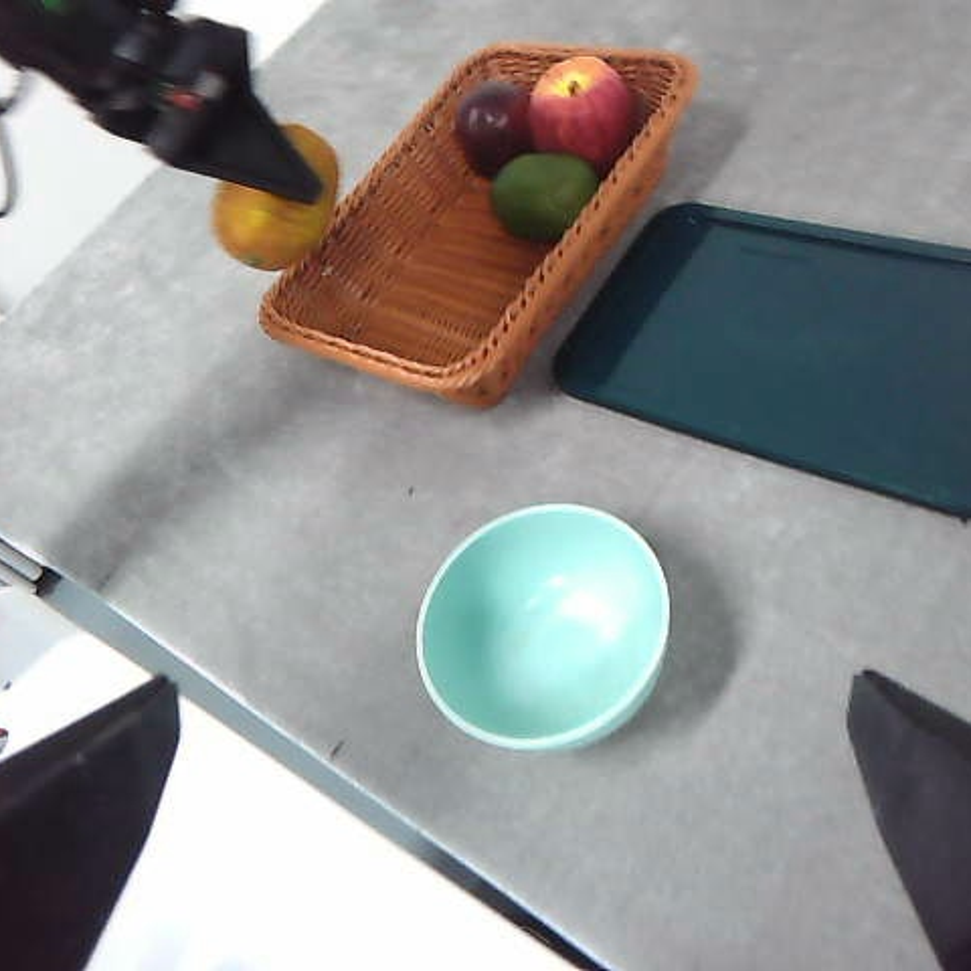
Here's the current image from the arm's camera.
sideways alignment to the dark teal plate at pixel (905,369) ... right 0.207 m
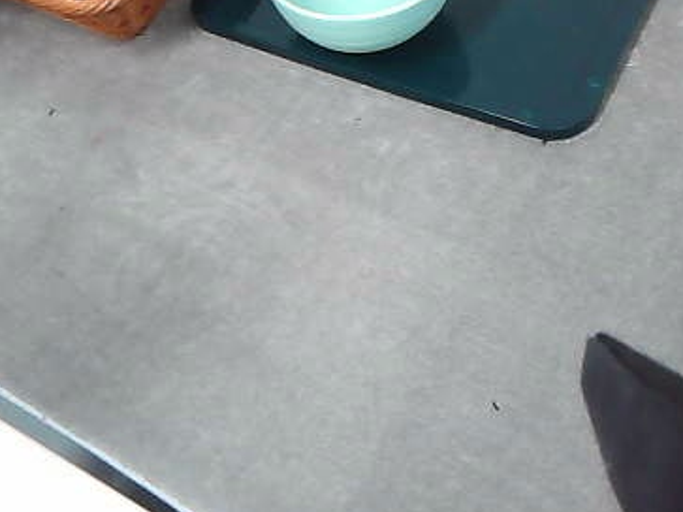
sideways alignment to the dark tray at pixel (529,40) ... right 0.151 m
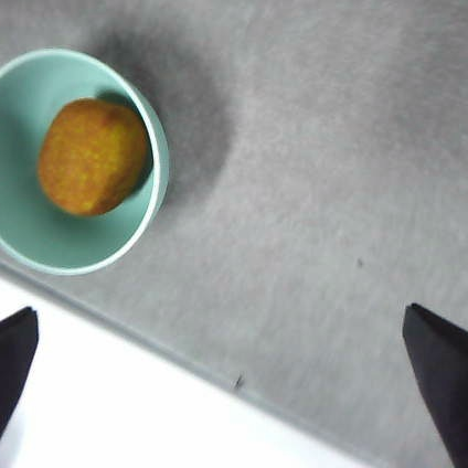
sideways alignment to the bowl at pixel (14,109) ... left 0.122 m
